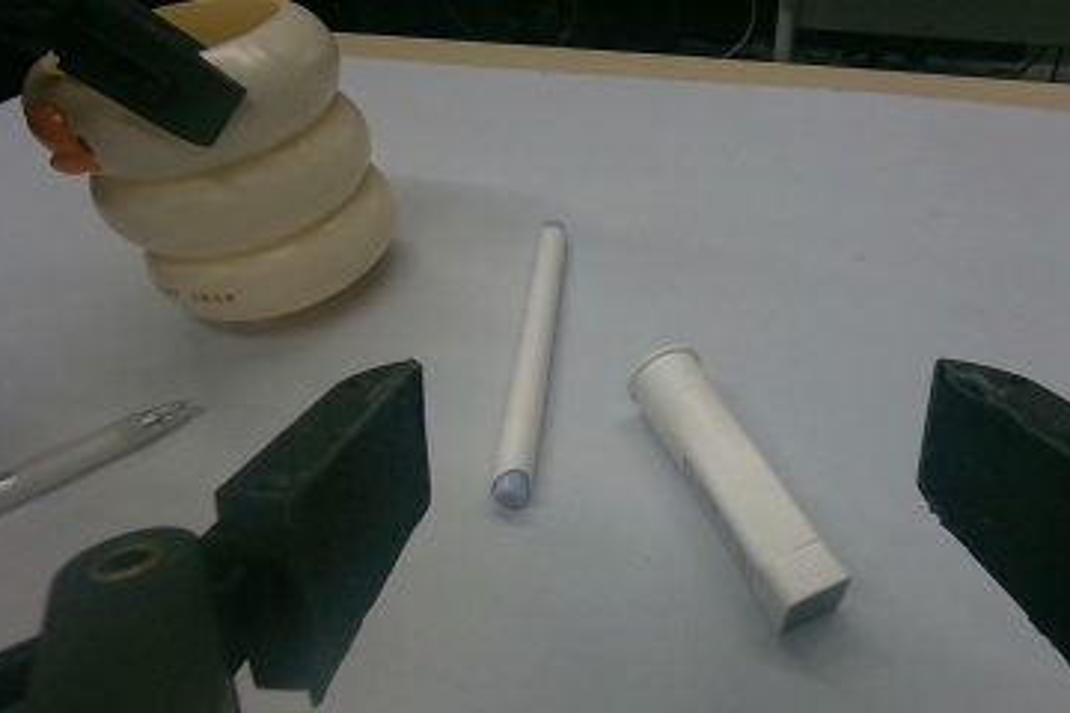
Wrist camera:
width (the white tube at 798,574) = 0.019 m.
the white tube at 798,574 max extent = 0.087 m.
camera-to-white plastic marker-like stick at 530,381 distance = 0.223 m.
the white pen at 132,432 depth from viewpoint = 0.228 m.
